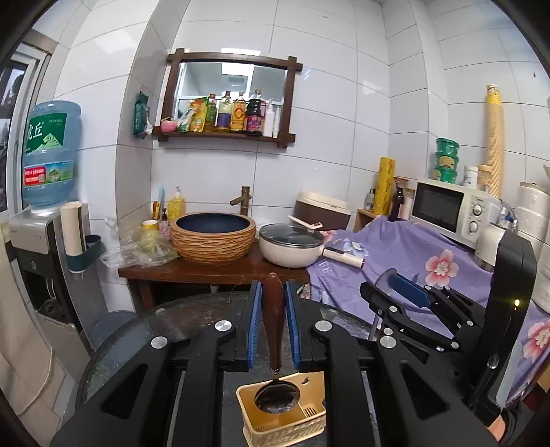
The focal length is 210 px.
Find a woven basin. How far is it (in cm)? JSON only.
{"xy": [205, 238], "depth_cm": 73.8}
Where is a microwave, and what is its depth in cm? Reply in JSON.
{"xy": [432, 205], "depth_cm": 81.9}
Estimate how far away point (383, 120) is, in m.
1.170
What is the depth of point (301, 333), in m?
0.074
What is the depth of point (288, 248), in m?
0.806
